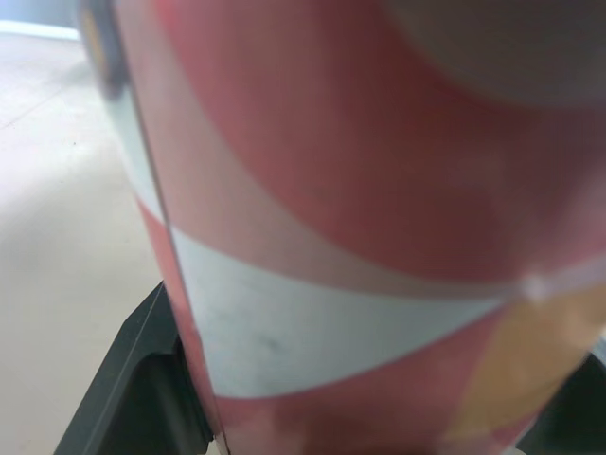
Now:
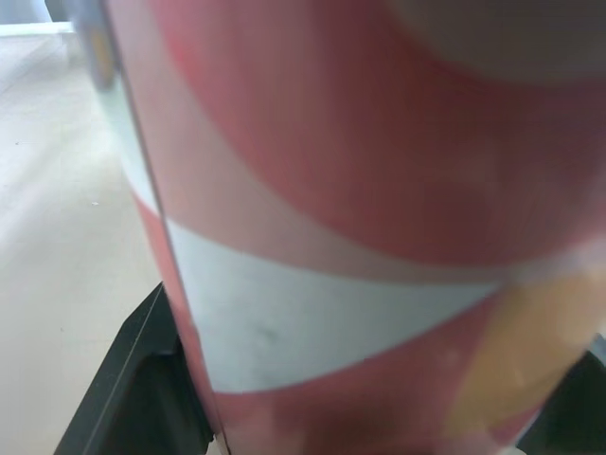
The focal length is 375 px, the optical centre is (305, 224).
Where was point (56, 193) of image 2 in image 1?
[106, 203]
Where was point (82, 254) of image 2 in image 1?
[125, 260]
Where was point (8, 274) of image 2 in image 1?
[61, 266]
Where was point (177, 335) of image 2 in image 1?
on the gripper
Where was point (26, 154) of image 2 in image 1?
[83, 164]
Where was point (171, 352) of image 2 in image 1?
on the gripper
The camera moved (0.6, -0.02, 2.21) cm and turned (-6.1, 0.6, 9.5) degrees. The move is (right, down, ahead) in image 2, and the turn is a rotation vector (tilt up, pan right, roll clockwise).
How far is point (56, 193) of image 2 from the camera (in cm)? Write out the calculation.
Match in image 1: (106, 203)
Lens distortion: small
With the camera's turn undone = (106, 203) rotated by (6.1, -0.6, -9.5) degrees = (95, 197)
Parallax in x = 95 − 56 = 39 px
Pixels from centre = 95 − 305 = -210 px
Depth = (focal length × move right − pixels from centre × move ahead) ÷ parallax = (375 × 0.6 − (-210) × 2.21) ÷ 39 = (225 − (-464.1)) ÷ 39 = 689.1 ÷ 39 = 17.7 cm
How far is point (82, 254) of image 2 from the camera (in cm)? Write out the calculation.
Match in image 1: (125, 260)
Lens distortion: small
With the camera's turn undone = (125, 260) rotated by (6.1, -0.6, -9.5) degrees = (127, 250)
Parallax in x = 127 − 82 = 45 px
Pixels from centre = 127 − 305 = -178 px
Depth = (focal length × move right − pixels from centre × move ahead) ÷ parallax = (375 × 0.6 − (-178) × 2.21) ÷ 45 = (225 − (-393.38)) ÷ 45 = 618.38 ÷ 45 = 13.7 cm
